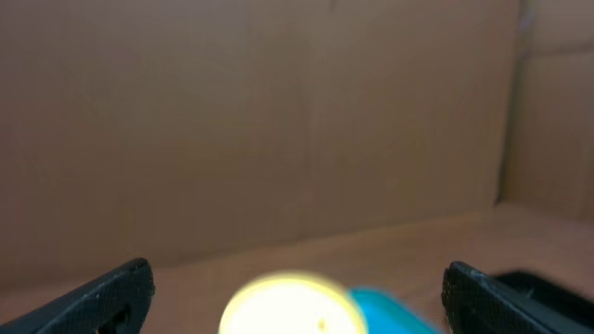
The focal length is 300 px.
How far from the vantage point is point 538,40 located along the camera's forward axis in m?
0.885

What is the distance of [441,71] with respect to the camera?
30.48 inches

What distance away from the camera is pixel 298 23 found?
1.985 ft

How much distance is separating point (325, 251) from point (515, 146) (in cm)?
76.9

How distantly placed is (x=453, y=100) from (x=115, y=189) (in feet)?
2.718

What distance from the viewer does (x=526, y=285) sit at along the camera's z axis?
0.486m

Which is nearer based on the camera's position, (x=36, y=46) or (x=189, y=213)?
(x=36, y=46)

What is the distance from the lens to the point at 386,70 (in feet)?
2.327

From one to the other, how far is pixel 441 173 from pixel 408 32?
395 mm

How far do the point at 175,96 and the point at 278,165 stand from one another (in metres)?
0.245

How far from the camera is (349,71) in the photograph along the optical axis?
2.207ft

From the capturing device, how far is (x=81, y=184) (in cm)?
52.3

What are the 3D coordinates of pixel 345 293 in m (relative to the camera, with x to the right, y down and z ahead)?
(0.075, 0.198, 0.473)

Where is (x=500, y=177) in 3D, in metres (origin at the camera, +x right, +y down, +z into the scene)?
(0.675, 0.032, 0.995)

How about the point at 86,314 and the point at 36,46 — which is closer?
the point at 86,314

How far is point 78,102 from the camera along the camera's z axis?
0.495m
